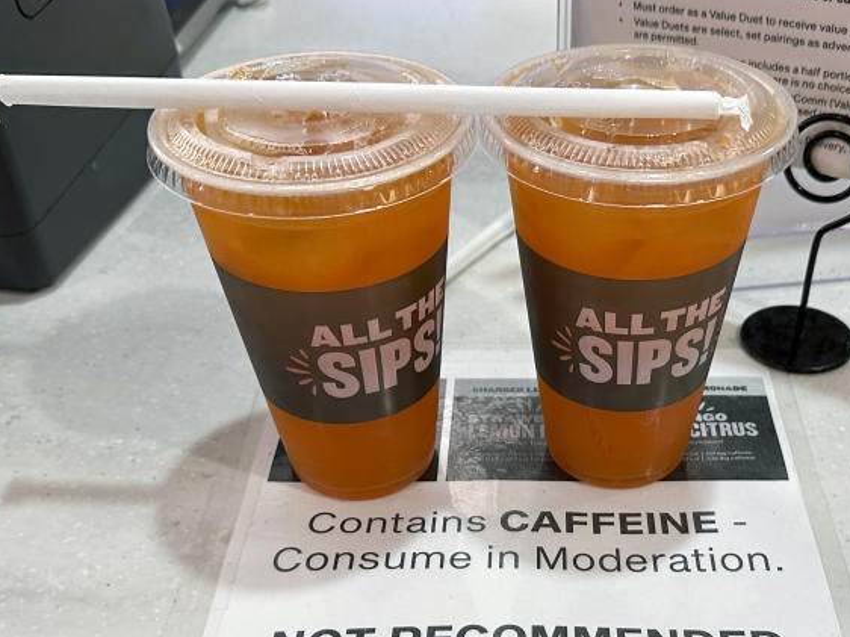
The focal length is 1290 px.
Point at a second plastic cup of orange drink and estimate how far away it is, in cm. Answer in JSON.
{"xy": [328, 259], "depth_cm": 38.0}
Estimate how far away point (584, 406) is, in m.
0.43
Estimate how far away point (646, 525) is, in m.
0.44
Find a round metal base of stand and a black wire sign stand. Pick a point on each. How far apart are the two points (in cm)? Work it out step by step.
Round metal base of stand: pixel (809, 347), depth ≈ 51.3 cm
Black wire sign stand: pixel (803, 321), depth ≈ 51.2 cm
Difference across the image ≈ 1.0 cm
Depth difference = 51.3 − 51.2 = 0.1 cm
Straight-line distance = √(difference across the image² + depth difference²) = √(1.0² + 0.1²) = 1.0 cm
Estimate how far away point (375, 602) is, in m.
0.41
